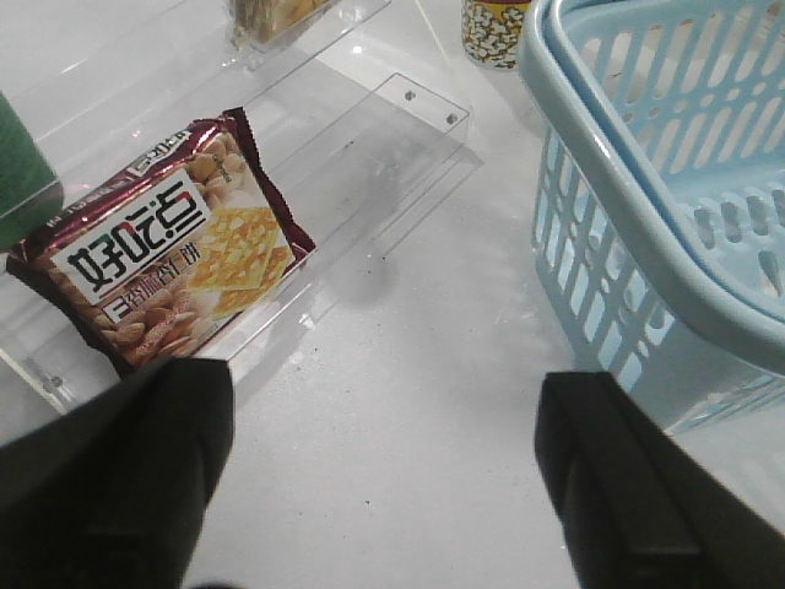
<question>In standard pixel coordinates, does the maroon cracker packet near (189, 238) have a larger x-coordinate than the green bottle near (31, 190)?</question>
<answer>Yes.</answer>
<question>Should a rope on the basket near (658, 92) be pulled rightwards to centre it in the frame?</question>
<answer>No.</answer>
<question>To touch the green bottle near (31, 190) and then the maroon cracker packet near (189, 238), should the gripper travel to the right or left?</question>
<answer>Right.</answer>
